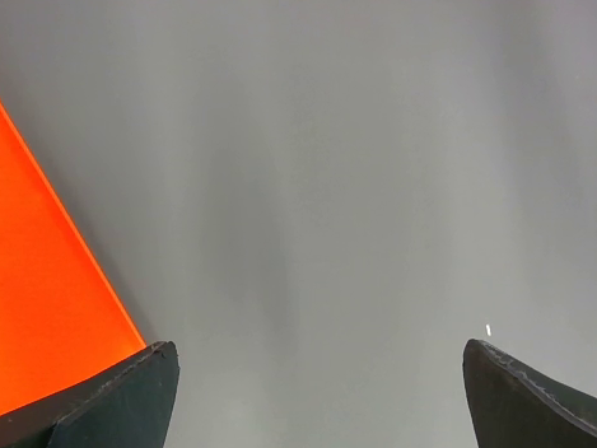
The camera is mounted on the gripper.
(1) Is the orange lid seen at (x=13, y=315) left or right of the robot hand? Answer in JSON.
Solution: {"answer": "left"}
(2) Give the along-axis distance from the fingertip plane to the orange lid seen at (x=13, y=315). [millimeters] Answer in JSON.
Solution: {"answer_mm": 64}
